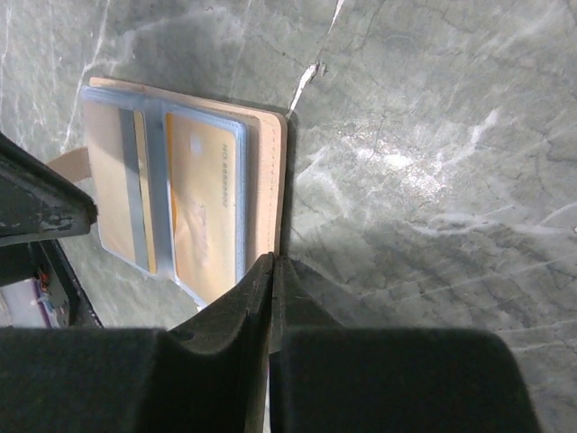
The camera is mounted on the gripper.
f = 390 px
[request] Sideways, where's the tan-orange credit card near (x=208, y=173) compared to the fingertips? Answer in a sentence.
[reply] The horizontal offset in the image from the tool tip to the tan-orange credit card near (x=208, y=173) is 1.0 in to the left.
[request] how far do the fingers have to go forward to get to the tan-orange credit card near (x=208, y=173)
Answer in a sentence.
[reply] In the pointing direction, the distance still to close between the jaws and the tan-orange credit card near (x=208, y=173) is 1.3 in.
